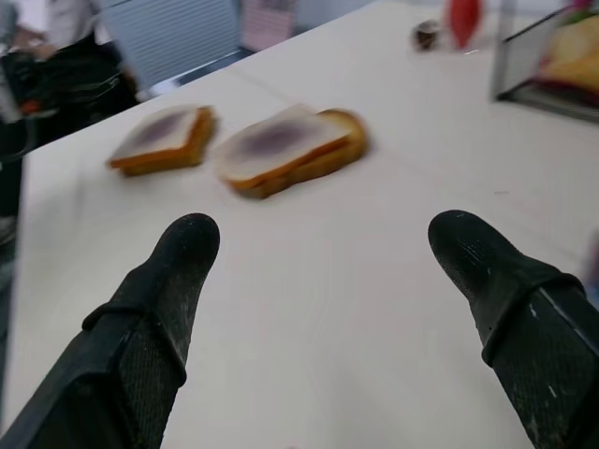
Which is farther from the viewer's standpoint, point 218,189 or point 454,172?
point 218,189

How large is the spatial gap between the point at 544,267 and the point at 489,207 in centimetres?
25.0

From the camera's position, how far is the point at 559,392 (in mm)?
62

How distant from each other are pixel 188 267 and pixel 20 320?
0.332 meters

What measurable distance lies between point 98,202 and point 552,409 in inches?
18.80

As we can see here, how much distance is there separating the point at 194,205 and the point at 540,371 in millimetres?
363

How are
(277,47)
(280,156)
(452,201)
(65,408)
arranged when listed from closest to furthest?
1. (65,408)
2. (452,201)
3. (280,156)
4. (277,47)

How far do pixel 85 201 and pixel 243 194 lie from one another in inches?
8.50

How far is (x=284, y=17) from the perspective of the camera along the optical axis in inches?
39.32

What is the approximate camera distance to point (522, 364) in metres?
0.071

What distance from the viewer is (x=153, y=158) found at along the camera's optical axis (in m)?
0.451

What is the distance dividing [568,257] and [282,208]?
228mm

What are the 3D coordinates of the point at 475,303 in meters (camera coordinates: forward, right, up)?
(0.087, 0.043, -0.019)

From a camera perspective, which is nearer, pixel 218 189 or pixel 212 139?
pixel 218 189

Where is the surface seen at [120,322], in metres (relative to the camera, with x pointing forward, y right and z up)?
(0.065, -0.031, -0.017)

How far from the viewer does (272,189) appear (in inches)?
14.47

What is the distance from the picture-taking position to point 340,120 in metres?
0.412

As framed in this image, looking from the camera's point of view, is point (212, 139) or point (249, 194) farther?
point (212, 139)

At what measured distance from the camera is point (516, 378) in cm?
7.3

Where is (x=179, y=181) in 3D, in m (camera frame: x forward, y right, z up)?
(0.439, -0.138, 0.051)

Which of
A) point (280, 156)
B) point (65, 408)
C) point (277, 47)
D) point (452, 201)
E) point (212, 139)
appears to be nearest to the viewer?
point (65, 408)

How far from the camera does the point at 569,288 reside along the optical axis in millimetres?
67

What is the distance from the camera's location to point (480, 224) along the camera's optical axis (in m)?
0.093
